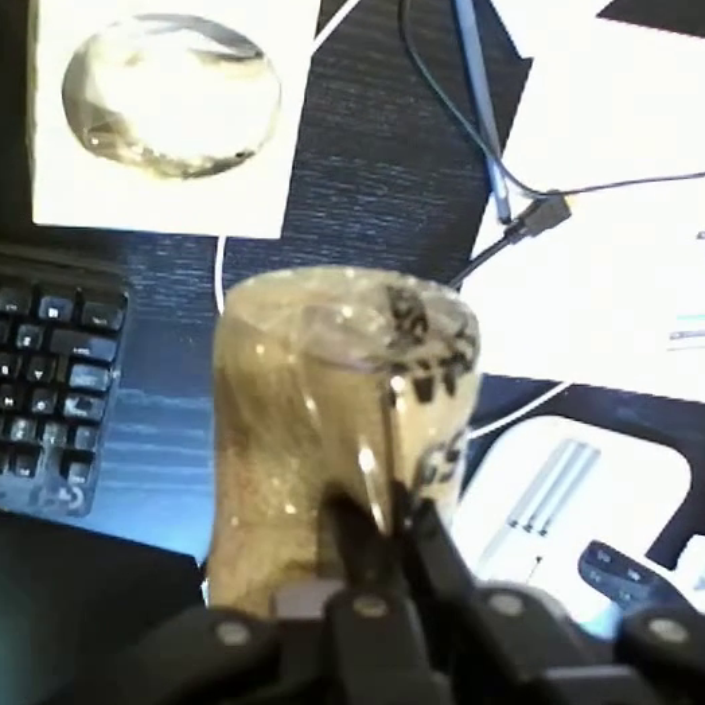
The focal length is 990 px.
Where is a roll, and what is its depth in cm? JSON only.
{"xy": [283, 417], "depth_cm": 16.2}
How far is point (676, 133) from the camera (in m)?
0.586
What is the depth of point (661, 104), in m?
0.575
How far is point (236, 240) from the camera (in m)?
0.574
